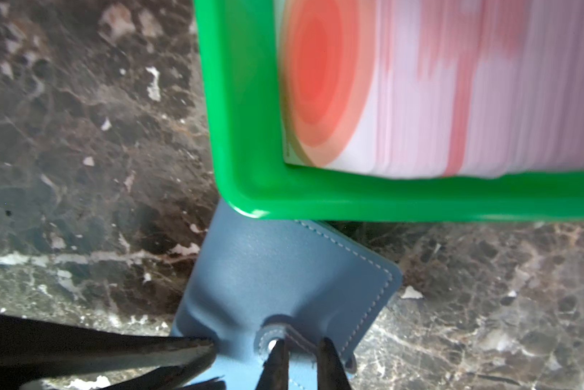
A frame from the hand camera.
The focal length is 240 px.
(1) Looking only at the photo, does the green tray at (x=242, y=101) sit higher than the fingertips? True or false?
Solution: True.
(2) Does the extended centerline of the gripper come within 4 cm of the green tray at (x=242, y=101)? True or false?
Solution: False.
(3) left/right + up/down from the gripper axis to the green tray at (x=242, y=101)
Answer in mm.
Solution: 17 mm to the left; 83 mm up.
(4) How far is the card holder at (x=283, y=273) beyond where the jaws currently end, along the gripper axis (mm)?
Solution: Approximately 13 mm.
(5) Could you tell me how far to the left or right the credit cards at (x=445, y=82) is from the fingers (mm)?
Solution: 27 mm to the right.
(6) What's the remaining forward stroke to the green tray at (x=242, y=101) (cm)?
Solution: Approximately 1.0 cm.
